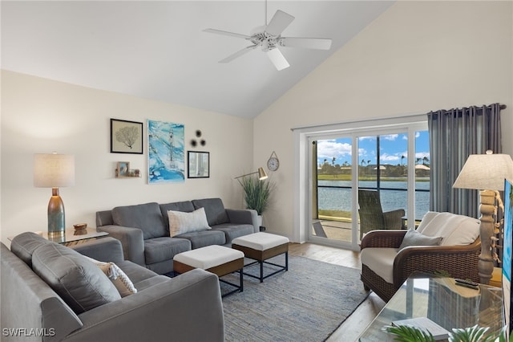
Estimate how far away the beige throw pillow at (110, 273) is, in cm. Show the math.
Opposite edges: (88, 256), (125, 296)
True size ≈ 32.5 cm
Size in pixels = √((125 - 88)² + (296 - 256)²) = 54 px
Focal length ≈ 280 px
Depth = focal length · true size / size in pixels = 280 · 32.5 / 54 = 168.5 cm
